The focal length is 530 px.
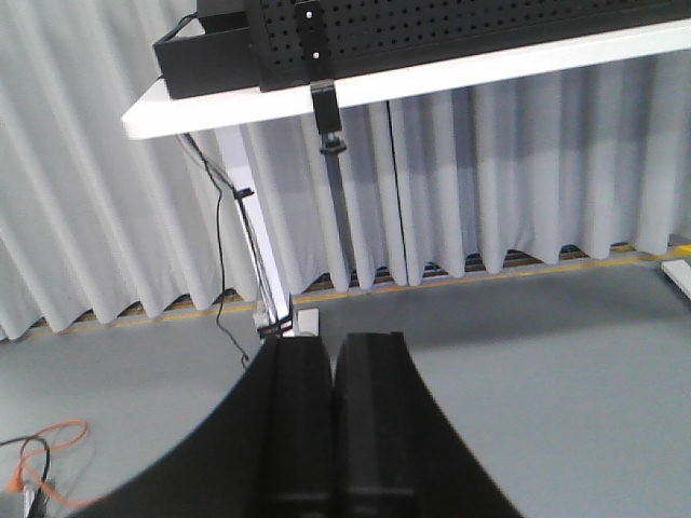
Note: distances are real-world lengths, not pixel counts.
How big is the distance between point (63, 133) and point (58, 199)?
0.193 metres

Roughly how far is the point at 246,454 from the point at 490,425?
1236 mm

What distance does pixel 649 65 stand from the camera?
4.421 ft

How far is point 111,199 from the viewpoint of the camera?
1.527 meters

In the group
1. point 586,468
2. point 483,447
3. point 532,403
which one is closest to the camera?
point 586,468

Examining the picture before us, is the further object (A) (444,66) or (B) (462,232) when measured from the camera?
(B) (462,232)

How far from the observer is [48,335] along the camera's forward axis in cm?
175.9

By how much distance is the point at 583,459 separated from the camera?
3.570 ft

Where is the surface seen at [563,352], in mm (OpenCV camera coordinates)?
(577, 290, 1342)

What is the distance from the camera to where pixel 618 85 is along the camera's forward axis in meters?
1.352

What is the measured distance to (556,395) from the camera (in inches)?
48.58

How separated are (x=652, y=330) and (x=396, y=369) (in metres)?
1.495

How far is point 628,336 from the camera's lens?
134.8 centimetres

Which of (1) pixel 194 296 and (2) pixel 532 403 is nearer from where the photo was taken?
(2) pixel 532 403

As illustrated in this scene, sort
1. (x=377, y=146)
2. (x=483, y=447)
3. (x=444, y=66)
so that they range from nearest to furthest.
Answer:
1. (x=444, y=66)
2. (x=483, y=447)
3. (x=377, y=146)

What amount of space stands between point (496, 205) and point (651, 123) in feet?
1.455

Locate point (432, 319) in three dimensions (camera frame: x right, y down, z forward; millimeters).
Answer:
(286, 239, 1525)

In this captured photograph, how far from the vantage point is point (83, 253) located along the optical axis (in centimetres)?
161.4

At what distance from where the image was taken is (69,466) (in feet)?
4.202

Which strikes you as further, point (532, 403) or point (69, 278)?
point (69, 278)

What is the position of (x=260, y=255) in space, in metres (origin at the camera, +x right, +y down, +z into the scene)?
(-0.144, 0.037, 1.063)

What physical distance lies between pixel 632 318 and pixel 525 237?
36.6 centimetres

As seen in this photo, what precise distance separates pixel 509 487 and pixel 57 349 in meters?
1.370
